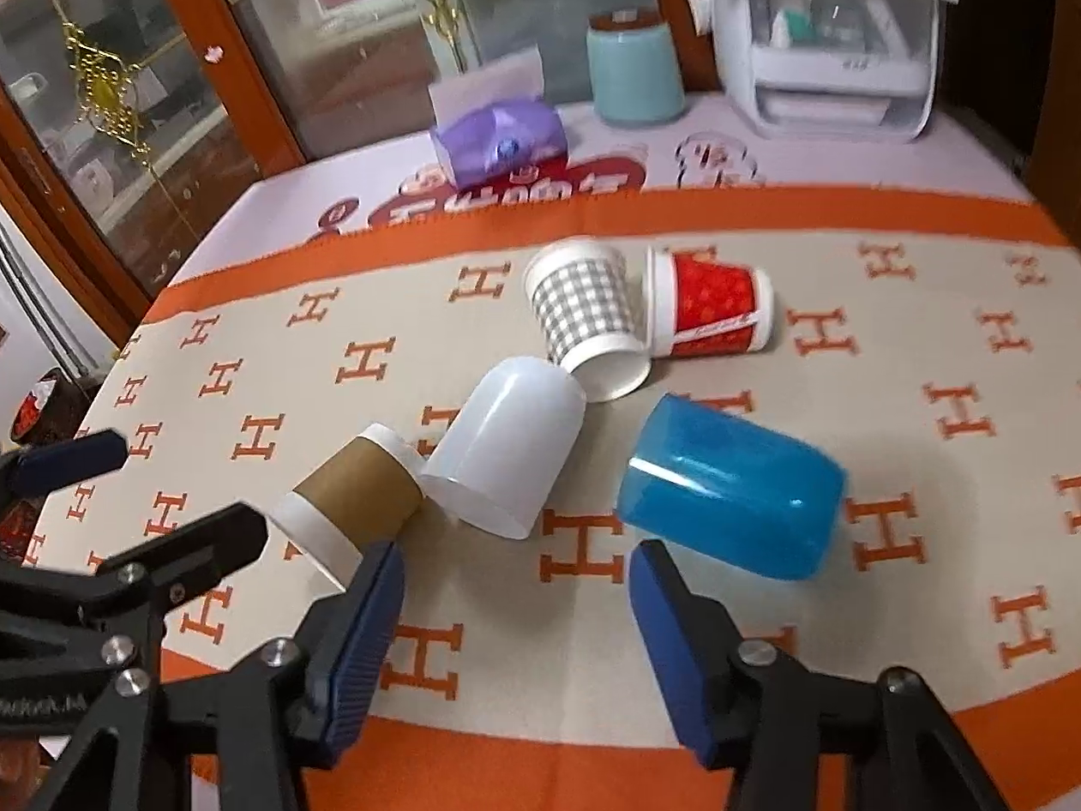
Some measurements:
Is the white cup seen at column 493, row 471's width under 3 cm? Return a boolean.
Answer:
False
The length of the white cup seen at column 493, row 471 is what? [centimeters]
Answer:
10.0 cm.
Range to the blue translucent cup seen at column 745, row 495? [centimeters]
Answer:
21.7 cm.
